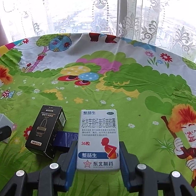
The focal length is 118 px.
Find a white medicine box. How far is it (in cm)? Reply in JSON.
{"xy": [98, 140], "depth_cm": 11.1}
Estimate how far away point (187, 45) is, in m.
0.277
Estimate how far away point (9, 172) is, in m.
0.150
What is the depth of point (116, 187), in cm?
14.8
